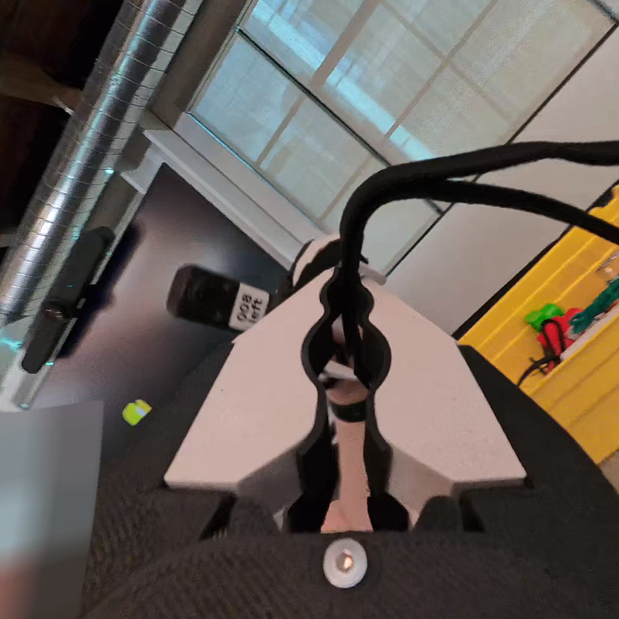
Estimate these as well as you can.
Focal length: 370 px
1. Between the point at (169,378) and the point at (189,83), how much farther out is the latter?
101 cm
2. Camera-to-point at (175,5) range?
213 cm
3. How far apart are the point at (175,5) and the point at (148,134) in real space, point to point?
81 cm
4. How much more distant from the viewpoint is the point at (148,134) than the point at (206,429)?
261 cm
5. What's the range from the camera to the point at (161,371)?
191 cm
